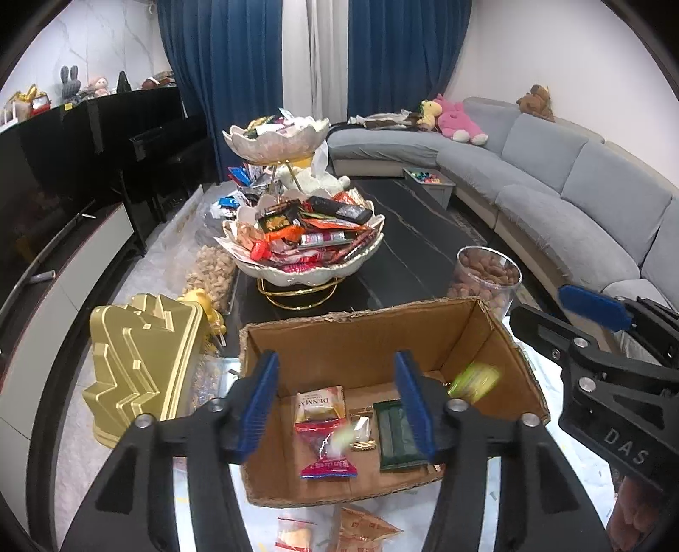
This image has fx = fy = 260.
Of the two-tier white shell stand at (310, 238) and the open cardboard box at (361, 336), which has the smaller depth?
A) the two-tier white shell stand B) the open cardboard box
B) the open cardboard box

Let me know how far beyond the gold tin at (144, 365) the red packet at (325, 450) sits along the viewing direction.
A) 11 centimetres B) 17 centimetres C) 5 centimetres D) 8 centimetres
C) 5 centimetres

Not the pixel distance, the real one: how far is the dark green packet at (393, 437) from the white-orange packet at (321, 404)?
A) 16 centimetres B) 5 centimetres C) 9 centimetres
C) 9 centimetres

Which of the two, the surface at (242, 320) or the white-orange packet at (321, 404), is further from the camera?
A) the surface at (242, 320) B) the white-orange packet at (321, 404)
A) the surface at (242, 320)

What's the distance from my viewpoint to the dark green packet at (393, 437)?
A) 36 centimetres B) 26 centimetres
B) 26 centimetres

The open cardboard box at (361, 336) and the red packet at (325, 450): distance?
A) 8 centimetres B) 5 centimetres C) 14 centimetres
C) 14 centimetres

Using depth, how far is the gold tin at (144, 365) from the two-tier white shell stand at (310, 238)?
A) 28 centimetres B) 47 centimetres
A) 28 centimetres

